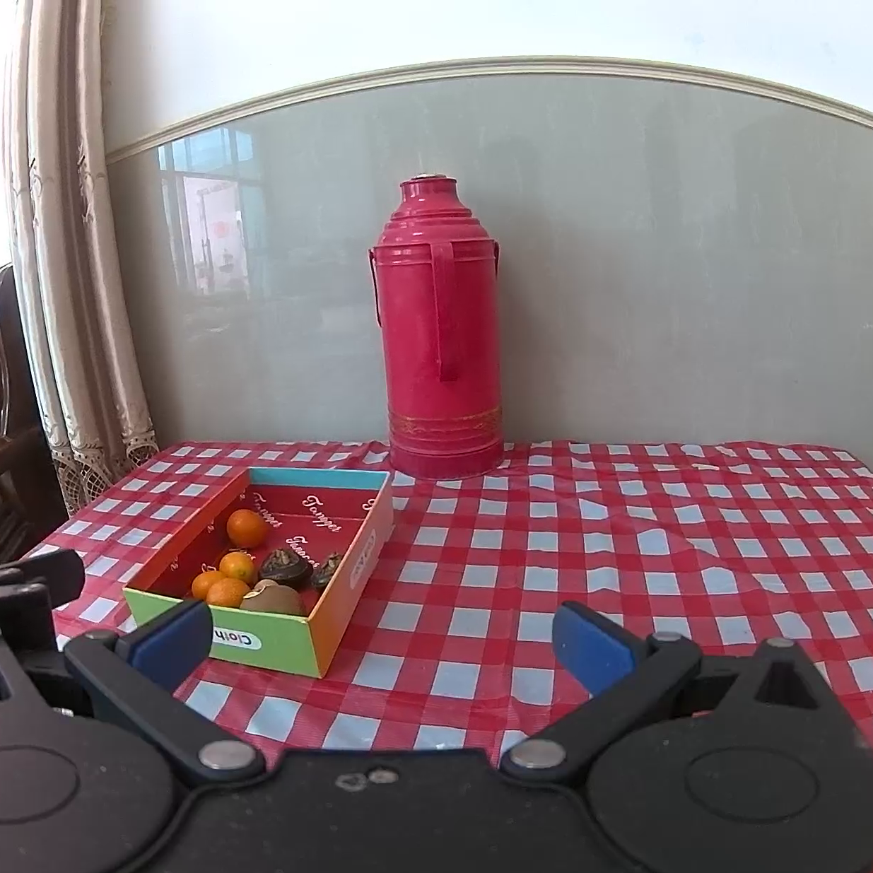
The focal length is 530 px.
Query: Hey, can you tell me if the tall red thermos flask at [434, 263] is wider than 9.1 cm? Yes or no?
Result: yes
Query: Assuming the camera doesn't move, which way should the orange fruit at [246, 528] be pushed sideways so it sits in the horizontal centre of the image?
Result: right
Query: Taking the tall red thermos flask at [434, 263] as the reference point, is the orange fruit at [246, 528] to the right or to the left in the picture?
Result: left
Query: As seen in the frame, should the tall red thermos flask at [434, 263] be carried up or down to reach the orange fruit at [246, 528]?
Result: down
